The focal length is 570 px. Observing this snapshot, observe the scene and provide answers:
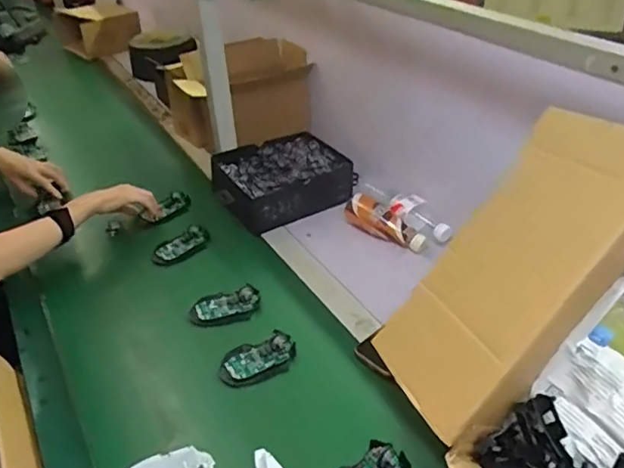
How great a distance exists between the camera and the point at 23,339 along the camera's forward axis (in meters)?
0.865

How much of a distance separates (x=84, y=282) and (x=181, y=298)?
0.217 metres

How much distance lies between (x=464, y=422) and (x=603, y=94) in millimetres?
755

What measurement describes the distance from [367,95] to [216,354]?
68.4 cm

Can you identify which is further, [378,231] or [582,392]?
[378,231]

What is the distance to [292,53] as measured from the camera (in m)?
1.336

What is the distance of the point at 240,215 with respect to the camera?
1.071m

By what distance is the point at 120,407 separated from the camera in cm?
79.1

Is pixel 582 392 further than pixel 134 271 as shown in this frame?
No

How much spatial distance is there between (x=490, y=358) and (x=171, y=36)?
58.95 inches

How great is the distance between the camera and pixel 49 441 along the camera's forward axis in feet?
2.486

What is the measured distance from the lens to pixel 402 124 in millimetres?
1240

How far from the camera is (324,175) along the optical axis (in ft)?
3.591

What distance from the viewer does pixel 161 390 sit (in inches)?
31.82

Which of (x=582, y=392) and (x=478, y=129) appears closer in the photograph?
(x=582, y=392)

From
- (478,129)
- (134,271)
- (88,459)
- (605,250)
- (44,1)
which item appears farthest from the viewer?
(44,1)

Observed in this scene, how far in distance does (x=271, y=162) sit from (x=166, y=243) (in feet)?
0.874

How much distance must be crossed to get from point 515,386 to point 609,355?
9.5cm

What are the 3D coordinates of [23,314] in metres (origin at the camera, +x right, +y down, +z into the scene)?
(-0.457, 0.128, 0.886)

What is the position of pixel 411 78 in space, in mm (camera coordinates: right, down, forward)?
(205, -320, 1177)

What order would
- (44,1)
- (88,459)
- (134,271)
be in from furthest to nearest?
(44,1) > (134,271) > (88,459)

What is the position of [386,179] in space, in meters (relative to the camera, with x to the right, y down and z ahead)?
(0.166, -0.121, 1.267)

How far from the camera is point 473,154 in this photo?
45.18 inches
